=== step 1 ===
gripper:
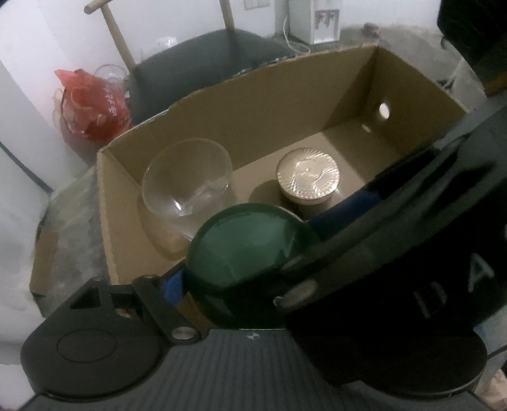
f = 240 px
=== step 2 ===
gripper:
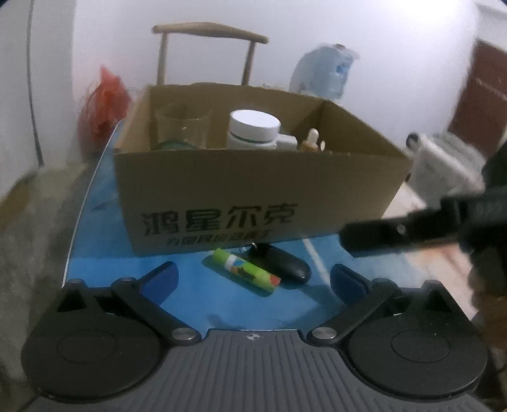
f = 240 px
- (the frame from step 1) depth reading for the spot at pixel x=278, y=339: 61 millimetres.
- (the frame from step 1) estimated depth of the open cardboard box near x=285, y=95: 219 millimetres.
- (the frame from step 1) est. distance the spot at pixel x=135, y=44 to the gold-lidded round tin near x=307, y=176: 1429 millimetres.
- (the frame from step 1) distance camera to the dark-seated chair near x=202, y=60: 500 millimetres.
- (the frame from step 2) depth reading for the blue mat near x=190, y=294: 197 millimetres.
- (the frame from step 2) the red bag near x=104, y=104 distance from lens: 833 millimetres.
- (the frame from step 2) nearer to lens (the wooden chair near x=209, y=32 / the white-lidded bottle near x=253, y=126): The white-lidded bottle.
